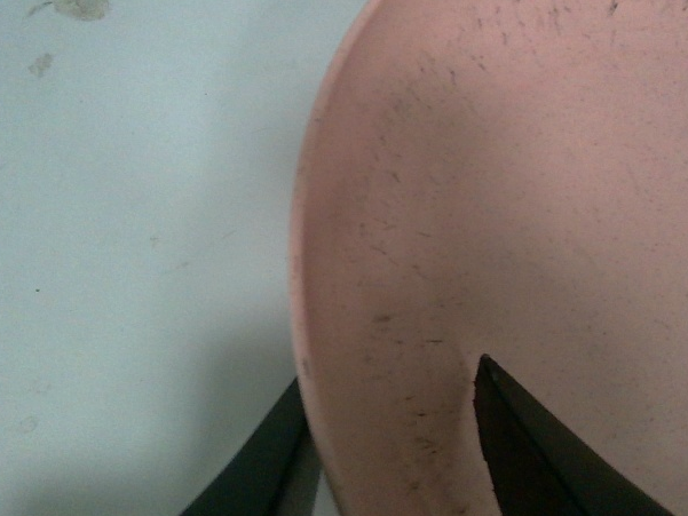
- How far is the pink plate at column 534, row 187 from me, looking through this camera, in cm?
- 11.8 cm.
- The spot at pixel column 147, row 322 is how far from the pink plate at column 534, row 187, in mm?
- 103 mm.
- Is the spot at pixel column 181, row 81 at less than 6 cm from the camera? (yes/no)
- No.
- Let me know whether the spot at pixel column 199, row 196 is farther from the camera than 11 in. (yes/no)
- No.
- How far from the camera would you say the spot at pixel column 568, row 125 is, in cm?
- 12.3 cm.
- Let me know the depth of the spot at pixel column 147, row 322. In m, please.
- 0.109 m.
